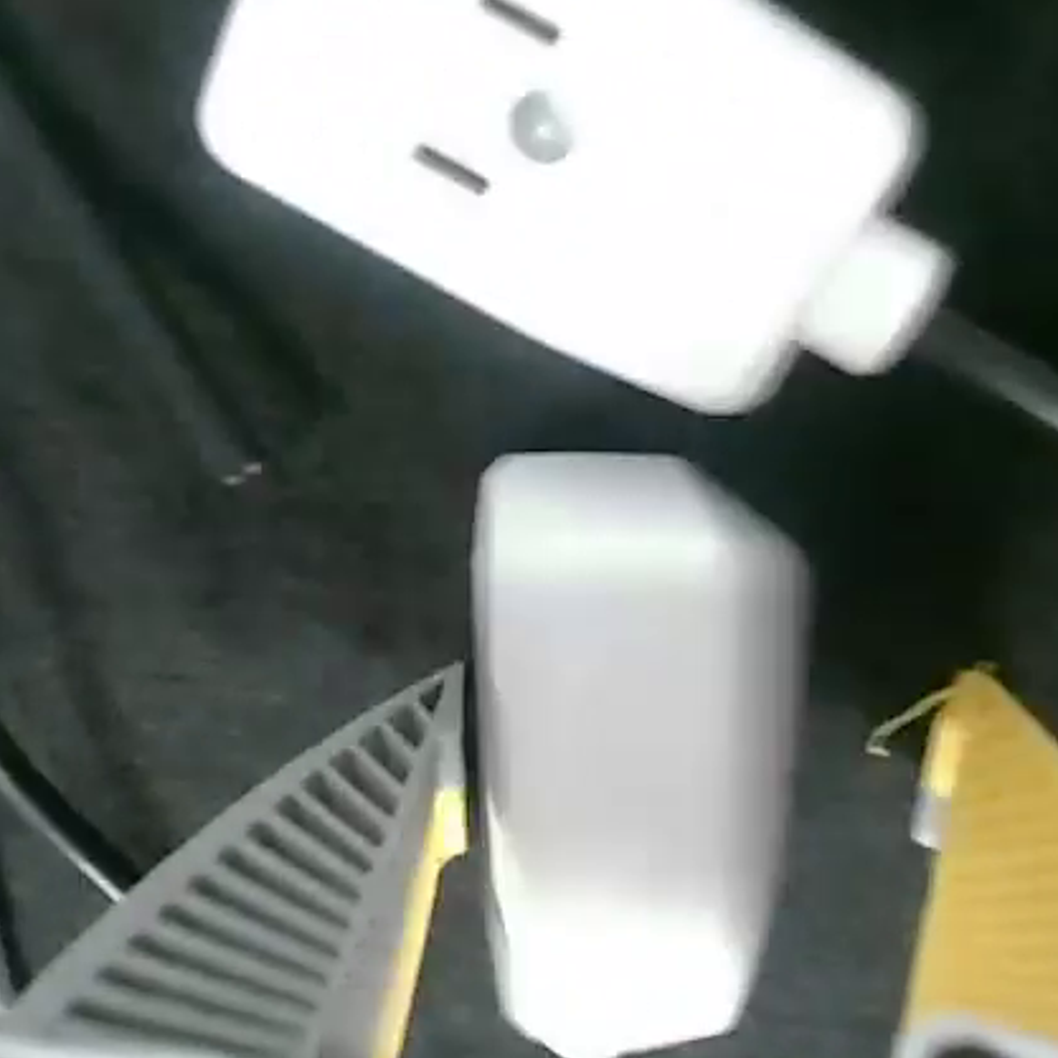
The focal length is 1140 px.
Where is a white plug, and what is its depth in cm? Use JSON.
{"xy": [630, 747], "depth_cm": 11.7}
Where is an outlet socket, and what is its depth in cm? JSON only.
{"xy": [554, 148], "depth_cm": 10.1}
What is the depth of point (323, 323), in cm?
13.9
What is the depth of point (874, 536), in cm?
13.1
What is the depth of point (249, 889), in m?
0.097
